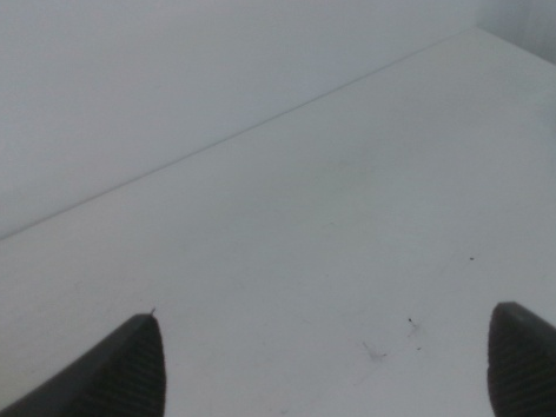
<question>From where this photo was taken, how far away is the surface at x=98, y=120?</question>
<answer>611 mm</answer>
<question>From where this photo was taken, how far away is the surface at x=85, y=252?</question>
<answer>613 mm</answer>
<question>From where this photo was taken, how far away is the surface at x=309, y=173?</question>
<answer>656 mm</answer>
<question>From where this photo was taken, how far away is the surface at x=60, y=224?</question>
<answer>649 mm</answer>
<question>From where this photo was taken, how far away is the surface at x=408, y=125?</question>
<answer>697 mm</answer>
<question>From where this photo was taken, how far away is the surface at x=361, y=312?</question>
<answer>514 mm</answer>
